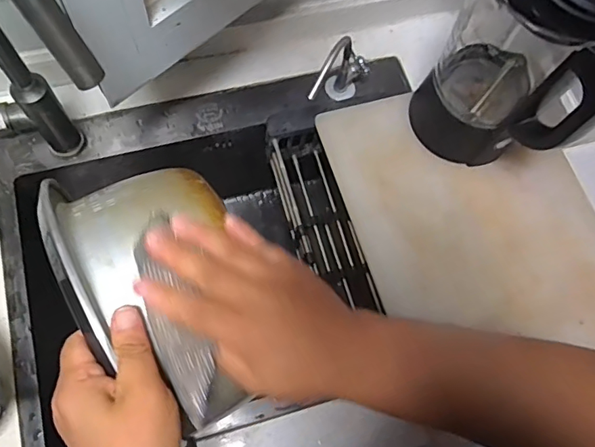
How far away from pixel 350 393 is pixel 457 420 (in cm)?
6.9

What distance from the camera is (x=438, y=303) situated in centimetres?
60.8

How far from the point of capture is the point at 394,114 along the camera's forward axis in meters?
0.701

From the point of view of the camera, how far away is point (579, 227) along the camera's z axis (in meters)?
0.657

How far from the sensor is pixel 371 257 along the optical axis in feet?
2.077

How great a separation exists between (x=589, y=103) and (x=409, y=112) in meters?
0.242

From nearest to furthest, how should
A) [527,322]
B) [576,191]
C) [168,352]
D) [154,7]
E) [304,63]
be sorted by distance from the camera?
[168,352] < [154,7] < [527,322] < [576,191] < [304,63]

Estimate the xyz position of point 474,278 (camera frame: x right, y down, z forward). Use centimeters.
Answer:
(21.7, 6.8, 62.3)

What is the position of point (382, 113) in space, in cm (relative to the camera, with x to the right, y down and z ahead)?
(11.5, -15.2, 70.0)

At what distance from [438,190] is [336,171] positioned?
135mm

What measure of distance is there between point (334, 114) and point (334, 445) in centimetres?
42.3

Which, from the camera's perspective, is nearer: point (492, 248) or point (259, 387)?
point (259, 387)

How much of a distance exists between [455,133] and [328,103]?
6.99 inches

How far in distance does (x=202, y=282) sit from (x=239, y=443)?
0.313 metres

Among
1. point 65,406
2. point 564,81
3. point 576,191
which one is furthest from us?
point 576,191

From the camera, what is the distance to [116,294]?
0.309m

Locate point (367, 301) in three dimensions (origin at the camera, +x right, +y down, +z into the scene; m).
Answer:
(0.096, 0.109, 0.691)

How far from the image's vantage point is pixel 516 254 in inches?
25.18

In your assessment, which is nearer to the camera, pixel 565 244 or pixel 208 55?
pixel 565 244

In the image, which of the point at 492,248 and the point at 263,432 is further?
the point at 492,248

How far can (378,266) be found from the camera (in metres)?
0.627

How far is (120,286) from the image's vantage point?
31.1 cm

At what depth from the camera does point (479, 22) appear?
65.3 centimetres
